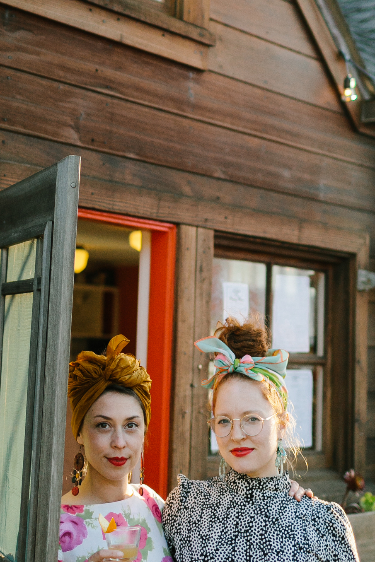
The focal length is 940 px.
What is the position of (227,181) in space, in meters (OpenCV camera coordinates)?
(0.19, -0.47, 4.44)

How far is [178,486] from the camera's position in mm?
2876

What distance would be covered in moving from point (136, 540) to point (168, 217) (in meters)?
1.78

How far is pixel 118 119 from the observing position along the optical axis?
389 centimetres

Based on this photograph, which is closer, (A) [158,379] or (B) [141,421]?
(B) [141,421]

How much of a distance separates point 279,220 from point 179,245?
76cm

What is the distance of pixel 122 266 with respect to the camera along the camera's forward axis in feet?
32.3

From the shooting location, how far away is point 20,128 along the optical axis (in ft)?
11.4

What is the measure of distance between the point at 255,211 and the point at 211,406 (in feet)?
6.14

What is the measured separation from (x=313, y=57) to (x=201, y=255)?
1.44 metres

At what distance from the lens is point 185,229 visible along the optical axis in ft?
13.8

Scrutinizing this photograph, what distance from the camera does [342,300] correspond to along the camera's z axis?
17.4 ft

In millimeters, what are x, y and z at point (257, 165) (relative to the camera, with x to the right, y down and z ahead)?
(345, -574, 4624)

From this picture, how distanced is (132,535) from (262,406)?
0.52m

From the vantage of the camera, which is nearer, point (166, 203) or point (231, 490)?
point (231, 490)

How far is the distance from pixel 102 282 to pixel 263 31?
5.52 m

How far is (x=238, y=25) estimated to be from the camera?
4.52m

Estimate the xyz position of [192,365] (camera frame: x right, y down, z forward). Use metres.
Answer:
(0.02, 0.37, 4.20)

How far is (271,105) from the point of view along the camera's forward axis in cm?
471

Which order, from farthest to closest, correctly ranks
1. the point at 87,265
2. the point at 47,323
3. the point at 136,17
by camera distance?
the point at 87,265 > the point at 136,17 > the point at 47,323

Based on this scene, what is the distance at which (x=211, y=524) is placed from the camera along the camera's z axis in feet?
8.96

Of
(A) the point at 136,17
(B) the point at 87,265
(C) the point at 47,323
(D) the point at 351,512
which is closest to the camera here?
(C) the point at 47,323

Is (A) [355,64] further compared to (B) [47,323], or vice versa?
(A) [355,64]
